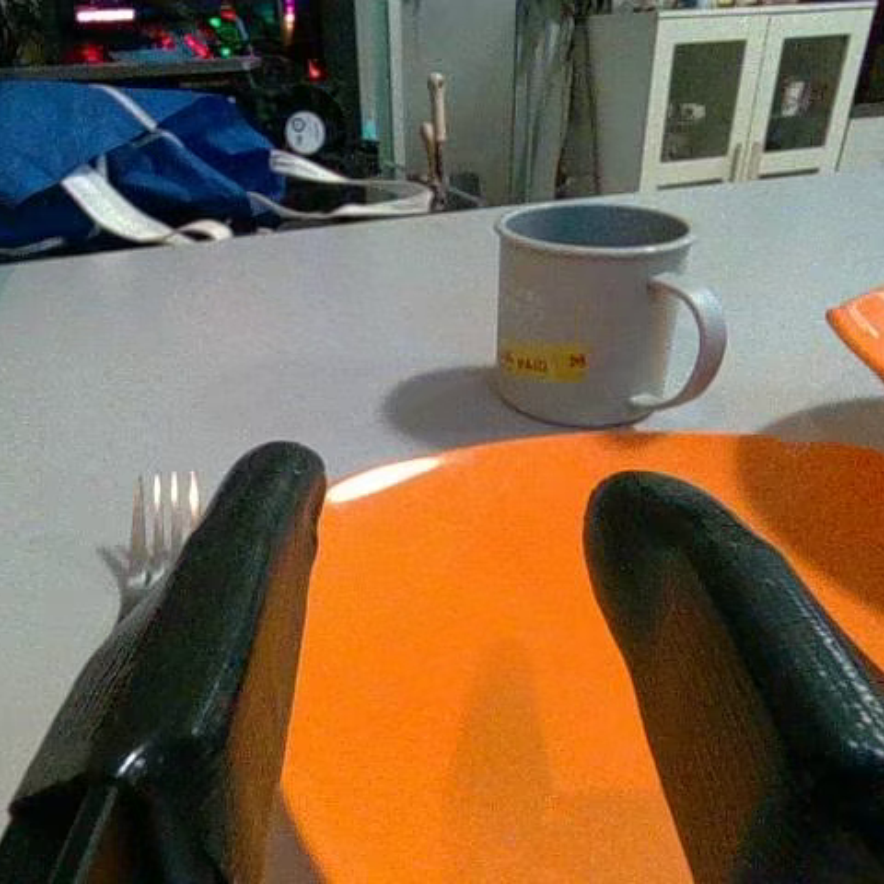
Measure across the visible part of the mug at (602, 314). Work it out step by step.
Actual size ~ 9.3 cm
Edges: (497, 315), (721, 313)
Size in the image = sqrt((721 - 497)**2 + (315 - 313)**2) = 224 px
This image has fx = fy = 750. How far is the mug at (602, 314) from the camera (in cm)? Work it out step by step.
Distance = focal length * actual size / size in the image = 750 * 9.3 / 224 = 31.1 cm
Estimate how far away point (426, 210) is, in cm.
74.7
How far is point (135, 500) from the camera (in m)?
0.261
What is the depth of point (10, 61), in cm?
106.8
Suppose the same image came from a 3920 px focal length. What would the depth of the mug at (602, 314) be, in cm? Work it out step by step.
Distance = focal length * actual size / size in the image = 3920 * 9.3 / 224 = 162.8 cm
